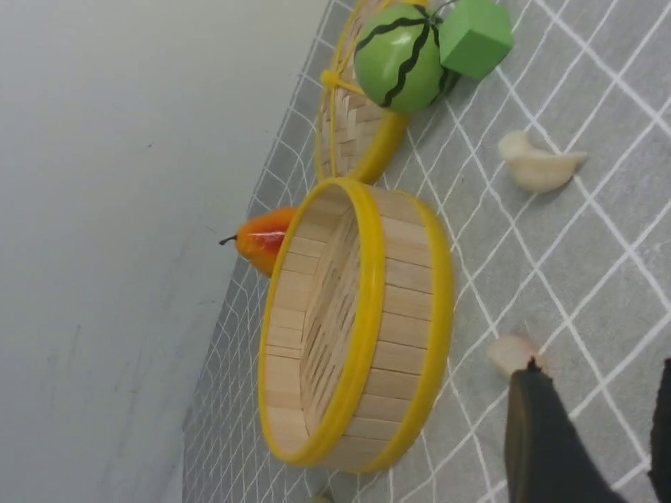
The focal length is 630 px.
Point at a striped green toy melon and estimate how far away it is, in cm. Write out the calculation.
Location: (402, 75)
Endpoints: (355, 73), (438, 47)
Size in the image = sqrt((438 - 355)**2 + (73 - 47)**2) = 87 px
Physical size ~ 6.3 cm
Depth = focal length * physical size / size in the image = 630 * 6.3 / 87 = 45.6 cm
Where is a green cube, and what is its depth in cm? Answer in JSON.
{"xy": [474, 30], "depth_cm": 40.1}
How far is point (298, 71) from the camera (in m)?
0.82
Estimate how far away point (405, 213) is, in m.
0.45
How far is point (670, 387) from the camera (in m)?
0.10
